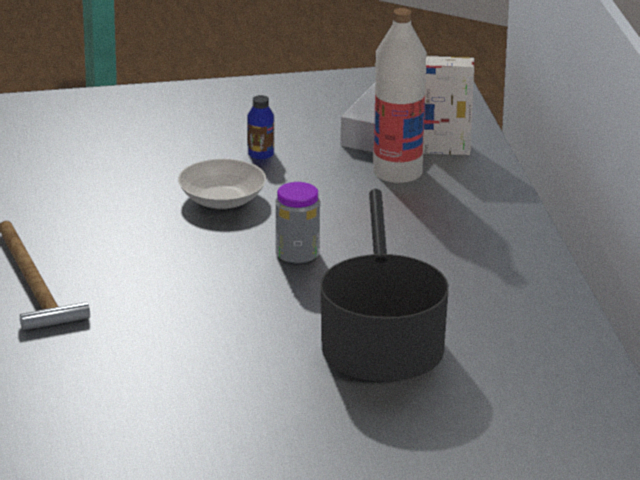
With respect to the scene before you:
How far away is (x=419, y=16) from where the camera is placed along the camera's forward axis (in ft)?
22.970

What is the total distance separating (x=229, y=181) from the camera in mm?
4350

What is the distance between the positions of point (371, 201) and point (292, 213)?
0.137 meters

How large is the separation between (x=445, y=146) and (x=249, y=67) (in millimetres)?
2289

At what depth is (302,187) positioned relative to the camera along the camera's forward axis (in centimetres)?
409.3

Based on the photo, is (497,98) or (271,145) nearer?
(271,145)

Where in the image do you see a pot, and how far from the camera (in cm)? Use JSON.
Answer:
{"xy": [383, 296], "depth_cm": 394.5}

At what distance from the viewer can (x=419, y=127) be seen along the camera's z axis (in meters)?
4.339

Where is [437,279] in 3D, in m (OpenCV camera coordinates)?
(0.185, 0.062, 3.873)

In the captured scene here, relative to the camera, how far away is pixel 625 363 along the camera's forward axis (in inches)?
151.57

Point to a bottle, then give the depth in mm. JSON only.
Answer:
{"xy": [399, 102], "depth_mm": 4296}

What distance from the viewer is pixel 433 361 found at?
382.3 centimetres

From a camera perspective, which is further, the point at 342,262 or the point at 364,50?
the point at 364,50

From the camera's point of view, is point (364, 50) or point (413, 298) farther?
point (364, 50)

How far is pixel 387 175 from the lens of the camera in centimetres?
437.1

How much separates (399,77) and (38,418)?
0.974 metres

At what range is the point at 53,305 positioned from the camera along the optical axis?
3937 millimetres

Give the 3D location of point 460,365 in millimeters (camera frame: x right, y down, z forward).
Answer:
(219, 196, 3840)

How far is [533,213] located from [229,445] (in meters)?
0.886
